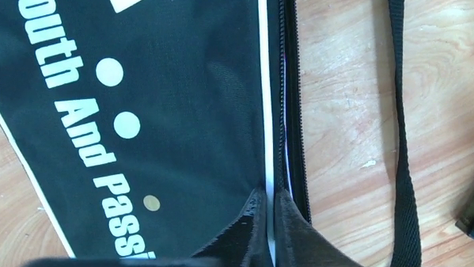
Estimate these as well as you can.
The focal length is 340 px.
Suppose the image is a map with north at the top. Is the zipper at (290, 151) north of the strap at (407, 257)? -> Yes
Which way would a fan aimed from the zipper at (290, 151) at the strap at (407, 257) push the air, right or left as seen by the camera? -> Right
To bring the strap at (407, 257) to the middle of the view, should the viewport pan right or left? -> Right
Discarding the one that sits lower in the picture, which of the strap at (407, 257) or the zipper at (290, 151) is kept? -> The zipper
